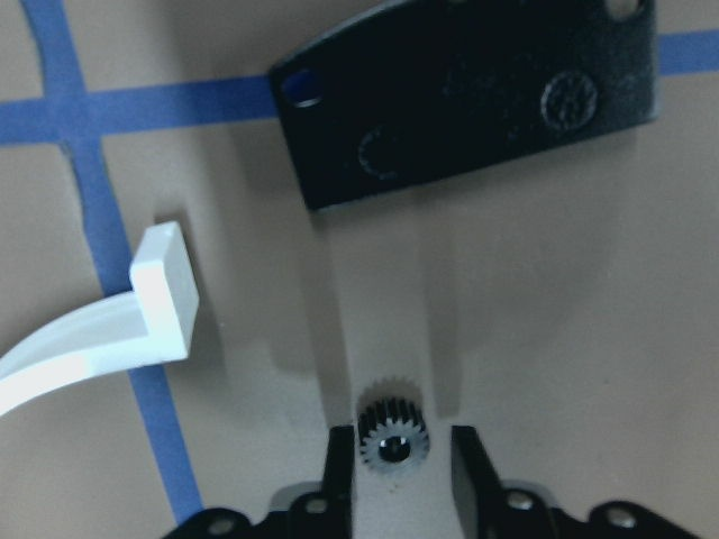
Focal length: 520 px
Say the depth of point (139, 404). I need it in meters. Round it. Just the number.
0.15
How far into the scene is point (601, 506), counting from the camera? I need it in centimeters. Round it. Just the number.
11
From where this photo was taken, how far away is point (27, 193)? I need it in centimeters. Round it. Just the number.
13
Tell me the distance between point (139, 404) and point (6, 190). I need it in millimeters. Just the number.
68
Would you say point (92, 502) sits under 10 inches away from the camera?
Yep.
